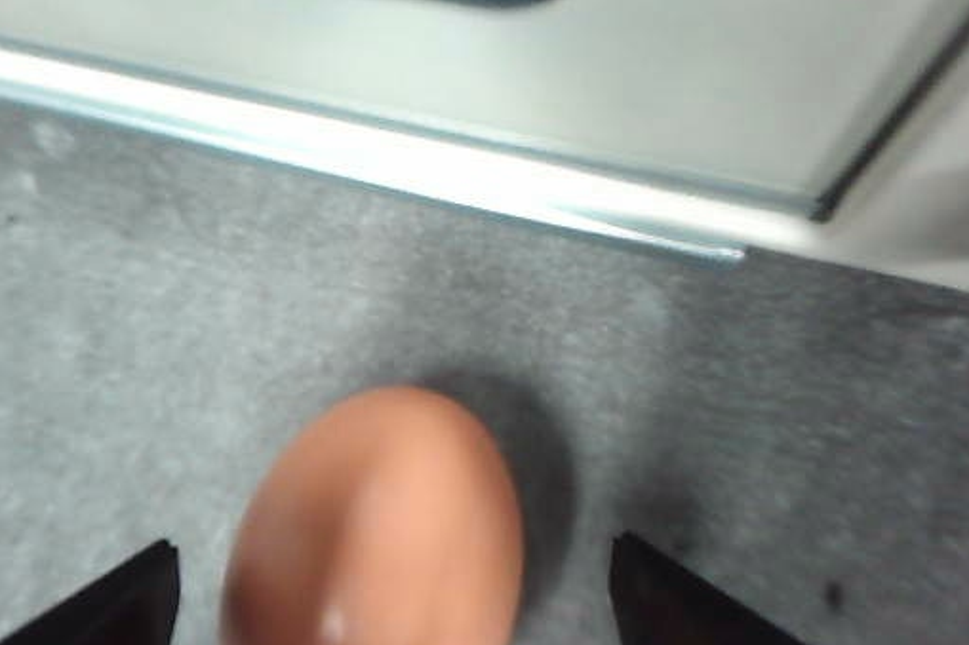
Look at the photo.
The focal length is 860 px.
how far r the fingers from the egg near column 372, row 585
0.3 in.
